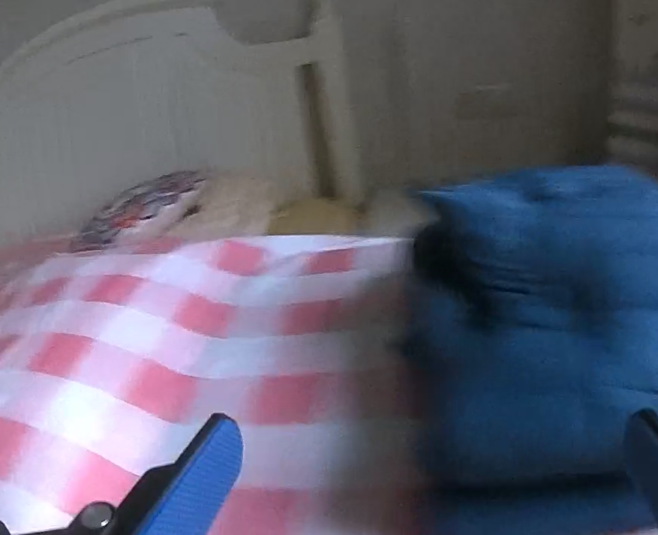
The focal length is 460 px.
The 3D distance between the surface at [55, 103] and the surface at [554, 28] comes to 150.7 centimeters.
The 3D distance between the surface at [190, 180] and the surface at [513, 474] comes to 108.6 centimeters.
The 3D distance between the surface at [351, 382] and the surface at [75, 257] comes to 45.0 centimeters.
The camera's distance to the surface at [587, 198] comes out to 31.1 centimeters.
